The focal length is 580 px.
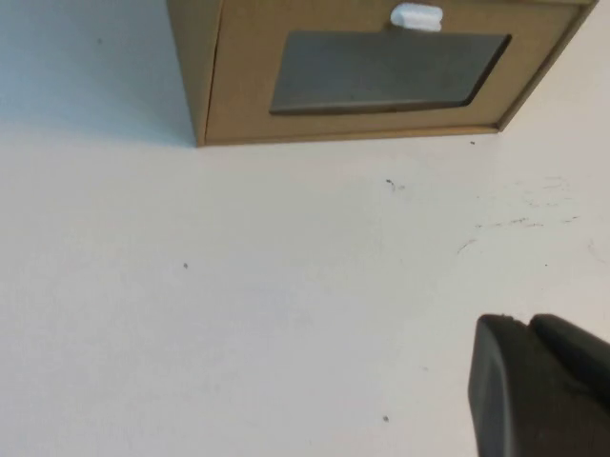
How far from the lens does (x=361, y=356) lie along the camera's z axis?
37.9cm

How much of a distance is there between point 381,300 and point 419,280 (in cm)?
3.6

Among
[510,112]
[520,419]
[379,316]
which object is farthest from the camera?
[510,112]

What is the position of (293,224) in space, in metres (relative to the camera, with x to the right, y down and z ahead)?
(-0.004, -0.009, 0.422)

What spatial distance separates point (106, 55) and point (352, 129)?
8.05 inches

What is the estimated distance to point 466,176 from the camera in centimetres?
48.6

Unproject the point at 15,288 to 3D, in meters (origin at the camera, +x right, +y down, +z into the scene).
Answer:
(-0.171, 0.031, 0.352)

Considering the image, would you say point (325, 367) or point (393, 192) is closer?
point (325, 367)

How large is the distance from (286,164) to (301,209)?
0.043 metres

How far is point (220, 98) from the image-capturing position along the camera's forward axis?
1.304 ft

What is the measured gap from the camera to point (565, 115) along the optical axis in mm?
558

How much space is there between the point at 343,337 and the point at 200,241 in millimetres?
117

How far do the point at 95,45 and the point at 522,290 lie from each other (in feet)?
1.262

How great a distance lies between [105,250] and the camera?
37.7cm

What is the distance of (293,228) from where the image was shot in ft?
1.376

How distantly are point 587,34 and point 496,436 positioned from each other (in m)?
0.664

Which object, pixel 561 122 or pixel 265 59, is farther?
pixel 561 122

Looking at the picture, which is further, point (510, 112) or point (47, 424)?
point (510, 112)

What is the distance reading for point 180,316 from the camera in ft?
1.200

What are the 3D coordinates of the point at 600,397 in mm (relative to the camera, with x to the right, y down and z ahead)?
(45, 24, 87)

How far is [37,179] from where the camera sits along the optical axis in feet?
1.289

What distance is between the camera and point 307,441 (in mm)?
343

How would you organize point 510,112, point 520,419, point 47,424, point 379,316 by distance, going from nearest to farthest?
point 520,419 < point 47,424 < point 379,316 < point 510,112
